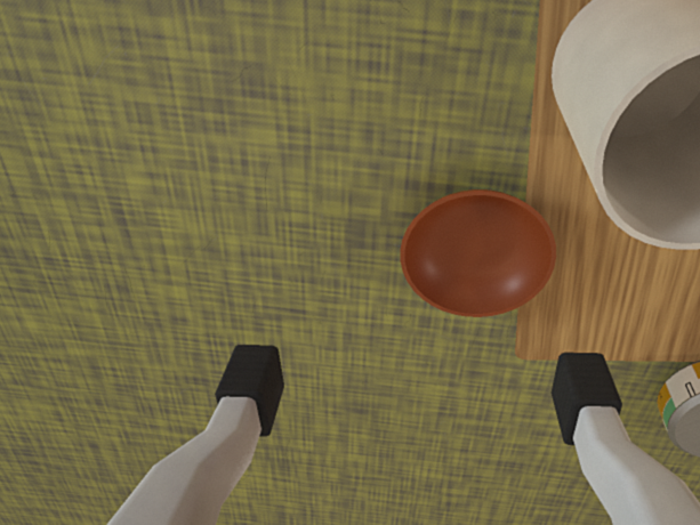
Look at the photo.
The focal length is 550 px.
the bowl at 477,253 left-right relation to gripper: Right.
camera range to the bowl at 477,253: 371 millimetres.
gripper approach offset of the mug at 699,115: 193 millimetres.
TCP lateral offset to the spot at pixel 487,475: Right by 68 millimetres.
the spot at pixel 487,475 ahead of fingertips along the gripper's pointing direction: 230 millimetres.
